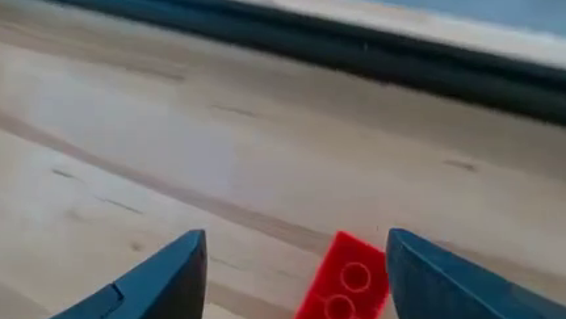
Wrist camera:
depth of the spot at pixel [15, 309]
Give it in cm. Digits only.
25
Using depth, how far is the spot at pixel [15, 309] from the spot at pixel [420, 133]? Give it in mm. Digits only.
261
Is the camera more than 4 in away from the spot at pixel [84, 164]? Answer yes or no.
yes
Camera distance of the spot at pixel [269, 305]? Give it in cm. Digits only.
22
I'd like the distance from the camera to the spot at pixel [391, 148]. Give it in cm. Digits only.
23
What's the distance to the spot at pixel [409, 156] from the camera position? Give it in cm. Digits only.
22
